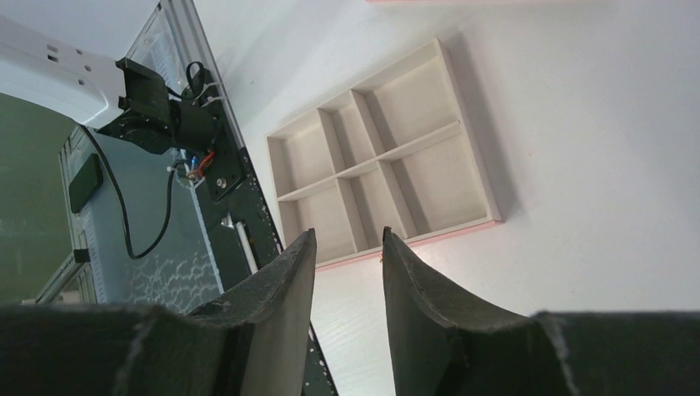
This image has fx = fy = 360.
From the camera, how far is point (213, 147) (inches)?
Close to 19.7 inches.
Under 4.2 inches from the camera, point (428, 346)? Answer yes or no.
Yes
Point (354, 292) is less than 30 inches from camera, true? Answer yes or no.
Yes
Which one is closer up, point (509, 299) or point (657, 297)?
Point (657, 297) is closer to the camera.
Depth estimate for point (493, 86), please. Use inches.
Maybe 11.9 inches.
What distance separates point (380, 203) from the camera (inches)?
The depth is 13.9 inches.
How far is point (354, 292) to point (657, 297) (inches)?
They're about 9.6 inches apart.
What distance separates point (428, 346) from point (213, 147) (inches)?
Best guess: 19.4 inches.
